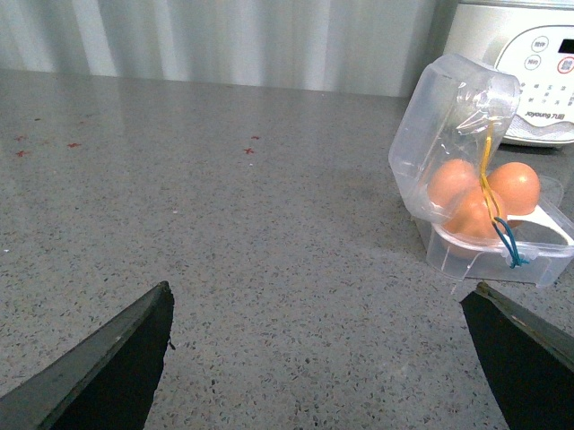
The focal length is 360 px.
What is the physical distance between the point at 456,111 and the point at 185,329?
20.6 centimetres

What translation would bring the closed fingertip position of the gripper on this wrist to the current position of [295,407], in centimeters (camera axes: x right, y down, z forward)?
(-0.5, 6.9, 7.1)

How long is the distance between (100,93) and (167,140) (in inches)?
10.98

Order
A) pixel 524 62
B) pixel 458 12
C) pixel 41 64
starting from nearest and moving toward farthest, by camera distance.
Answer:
pixel 524 62 → pixel 458 12 → pixel 41 64

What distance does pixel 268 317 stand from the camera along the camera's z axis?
21.7cm

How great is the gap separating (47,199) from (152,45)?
515mm

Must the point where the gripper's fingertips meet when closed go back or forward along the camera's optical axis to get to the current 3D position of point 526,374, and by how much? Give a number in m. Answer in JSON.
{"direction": "back", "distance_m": 0.023}

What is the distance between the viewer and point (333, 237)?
0.293 meters

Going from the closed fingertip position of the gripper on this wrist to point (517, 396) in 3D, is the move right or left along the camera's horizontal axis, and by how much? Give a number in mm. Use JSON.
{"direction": "right", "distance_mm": 44}

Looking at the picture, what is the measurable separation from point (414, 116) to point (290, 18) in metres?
0.520

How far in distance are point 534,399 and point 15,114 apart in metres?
0.649

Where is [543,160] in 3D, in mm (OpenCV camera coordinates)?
(340, -79, 468)

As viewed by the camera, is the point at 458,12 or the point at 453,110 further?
the point at 458,12

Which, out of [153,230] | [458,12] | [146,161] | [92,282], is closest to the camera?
[92,282]

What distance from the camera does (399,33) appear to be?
0.670 m

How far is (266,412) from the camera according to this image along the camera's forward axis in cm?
16.9

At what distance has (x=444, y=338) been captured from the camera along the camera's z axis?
0.212 metres

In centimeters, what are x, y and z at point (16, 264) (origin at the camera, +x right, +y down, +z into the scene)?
(-18.7, 3.1, 24.6)

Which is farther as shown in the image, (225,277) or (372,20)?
(372,20)

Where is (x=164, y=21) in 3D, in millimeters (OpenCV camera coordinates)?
(-236, -385, 687)

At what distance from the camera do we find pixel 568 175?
0.433 meters

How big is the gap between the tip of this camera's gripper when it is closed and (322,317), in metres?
0.125

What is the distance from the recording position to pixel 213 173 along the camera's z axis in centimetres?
38.2

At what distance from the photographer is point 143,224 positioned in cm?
29.5

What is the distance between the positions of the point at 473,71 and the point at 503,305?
0.578 ft

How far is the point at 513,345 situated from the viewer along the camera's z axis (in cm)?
8.2

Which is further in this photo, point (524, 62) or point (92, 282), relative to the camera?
point (524, 62)
